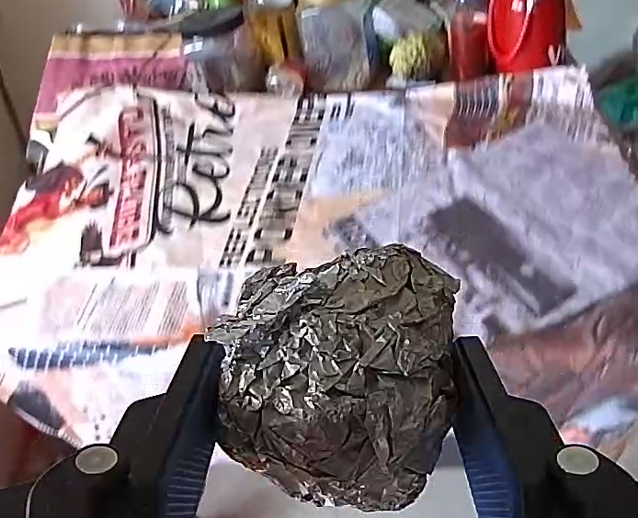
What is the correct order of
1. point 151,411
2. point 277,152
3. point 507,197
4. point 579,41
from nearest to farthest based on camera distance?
point 151,411 < point 507,197 < point 277,152 < point 579,41

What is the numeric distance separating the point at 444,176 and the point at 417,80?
0.222 m

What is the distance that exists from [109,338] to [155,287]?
0.072 m

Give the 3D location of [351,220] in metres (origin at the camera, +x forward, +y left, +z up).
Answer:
(0.564, -0.032, 0.038)

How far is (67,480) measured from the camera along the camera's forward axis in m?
0.072

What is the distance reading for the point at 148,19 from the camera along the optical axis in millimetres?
980

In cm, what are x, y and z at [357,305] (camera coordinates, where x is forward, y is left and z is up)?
(11.7, -0.8, -1.0)

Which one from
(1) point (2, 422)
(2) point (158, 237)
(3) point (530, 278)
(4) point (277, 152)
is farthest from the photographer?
(1) point (2, 422)

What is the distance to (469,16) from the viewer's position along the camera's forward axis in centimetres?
69.2

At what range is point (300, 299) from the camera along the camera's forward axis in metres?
0.120

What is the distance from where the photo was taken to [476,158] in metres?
0.605

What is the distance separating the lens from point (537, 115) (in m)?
0.648

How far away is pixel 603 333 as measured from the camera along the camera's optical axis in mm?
403

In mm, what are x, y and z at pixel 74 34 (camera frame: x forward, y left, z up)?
(827, 409, 366)

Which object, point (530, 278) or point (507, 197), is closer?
point (530, 278)

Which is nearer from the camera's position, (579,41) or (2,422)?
(579,41)

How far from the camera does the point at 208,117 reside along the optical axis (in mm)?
750

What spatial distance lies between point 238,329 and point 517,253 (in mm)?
415

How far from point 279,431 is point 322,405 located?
0.033ft

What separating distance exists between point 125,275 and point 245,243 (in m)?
0.132

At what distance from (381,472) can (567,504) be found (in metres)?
0.043

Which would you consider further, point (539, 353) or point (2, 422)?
point (2, 422)

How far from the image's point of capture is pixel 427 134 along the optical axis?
0.655 meters
